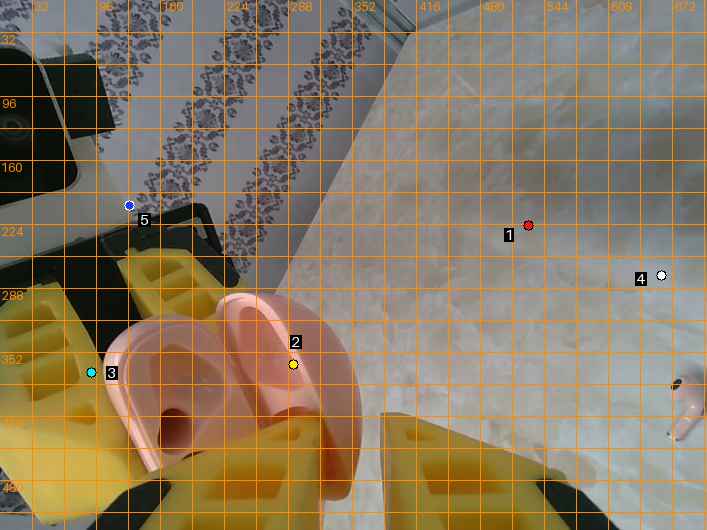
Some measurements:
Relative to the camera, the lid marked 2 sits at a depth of 3.3 inches.
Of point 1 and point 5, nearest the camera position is point 1.
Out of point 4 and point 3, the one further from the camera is point 4.
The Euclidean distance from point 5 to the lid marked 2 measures 25.6 inches.
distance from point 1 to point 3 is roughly 12.8 inches
